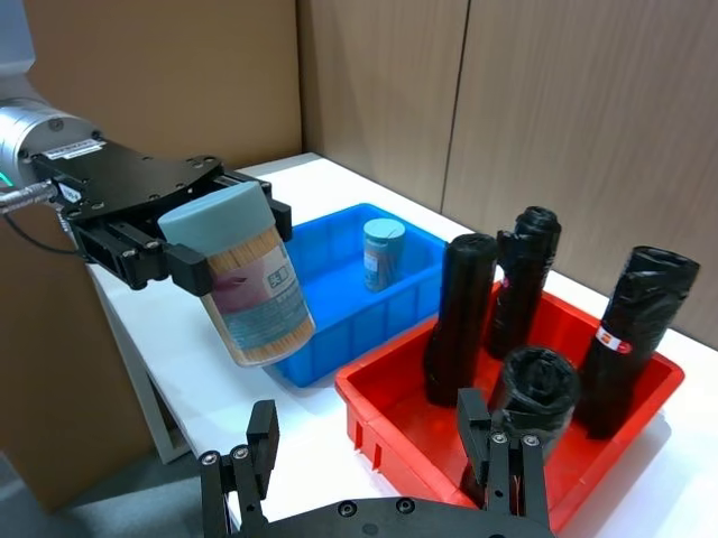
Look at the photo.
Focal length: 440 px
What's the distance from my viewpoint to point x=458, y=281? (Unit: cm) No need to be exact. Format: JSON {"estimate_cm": 34}
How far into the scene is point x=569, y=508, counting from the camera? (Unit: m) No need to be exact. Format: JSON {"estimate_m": 0.27}
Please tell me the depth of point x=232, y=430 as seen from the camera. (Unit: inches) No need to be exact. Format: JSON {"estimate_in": 15}
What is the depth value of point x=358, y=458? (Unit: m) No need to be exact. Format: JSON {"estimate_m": 0.36}
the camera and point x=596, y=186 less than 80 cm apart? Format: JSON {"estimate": true}
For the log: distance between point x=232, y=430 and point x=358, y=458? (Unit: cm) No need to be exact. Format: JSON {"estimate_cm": 11}
